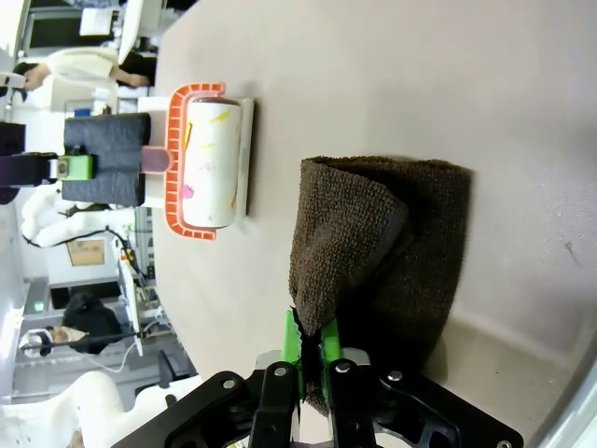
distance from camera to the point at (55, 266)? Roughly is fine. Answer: It's roughly 4.47 m from the lens.
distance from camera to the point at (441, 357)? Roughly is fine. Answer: It's roughly 0.15 m from the lens.
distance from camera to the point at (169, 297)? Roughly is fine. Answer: It's roughly 0.62 m from the lens.
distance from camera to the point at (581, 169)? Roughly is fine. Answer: It's roughly 0.09 m from the lens.
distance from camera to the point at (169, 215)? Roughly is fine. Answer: It's roughly 0.29 m from the lens.
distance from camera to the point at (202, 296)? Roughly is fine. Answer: It's roughly 0.44 m from the lens.
